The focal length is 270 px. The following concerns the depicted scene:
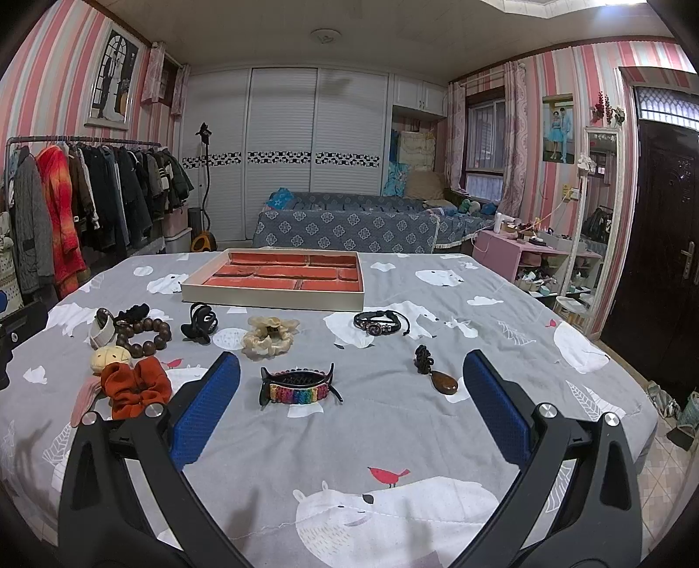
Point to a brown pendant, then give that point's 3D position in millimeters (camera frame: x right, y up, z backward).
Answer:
(444, 384), at (106, -118, -270)

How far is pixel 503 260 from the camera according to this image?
5.646 ft

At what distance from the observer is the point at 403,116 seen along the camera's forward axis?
3.579 m

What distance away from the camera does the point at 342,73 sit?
2984 mm

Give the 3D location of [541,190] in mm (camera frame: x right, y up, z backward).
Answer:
(1857, 842, -2010)

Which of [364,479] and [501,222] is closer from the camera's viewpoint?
[364,479]

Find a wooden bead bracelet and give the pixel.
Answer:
(146, 334)

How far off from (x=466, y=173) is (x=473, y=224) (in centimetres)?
189.7

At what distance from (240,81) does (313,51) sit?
1.074m

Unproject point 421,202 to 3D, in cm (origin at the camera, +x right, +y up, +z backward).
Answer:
(100.7, 105.3, -356.5)

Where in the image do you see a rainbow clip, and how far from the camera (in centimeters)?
(299, 386), 24.7 centimeters

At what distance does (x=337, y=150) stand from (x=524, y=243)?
2.724m

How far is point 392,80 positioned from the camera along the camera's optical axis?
311.4 centimetres

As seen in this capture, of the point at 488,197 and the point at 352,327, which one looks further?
the point at 488,197

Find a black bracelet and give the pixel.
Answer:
(380, 322)

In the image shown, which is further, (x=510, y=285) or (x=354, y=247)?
(x=354, y=247)

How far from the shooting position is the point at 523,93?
1827 mm

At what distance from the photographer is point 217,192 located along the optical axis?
10.870ft

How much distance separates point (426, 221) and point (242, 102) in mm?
3014

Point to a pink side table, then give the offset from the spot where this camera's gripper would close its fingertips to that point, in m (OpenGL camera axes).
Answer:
[519,253], offset (1.161, 0.201, -1.442)

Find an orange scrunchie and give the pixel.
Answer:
(135,386)

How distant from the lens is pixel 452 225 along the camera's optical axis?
1950mm

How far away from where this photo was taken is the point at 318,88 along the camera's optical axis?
3.030 metres
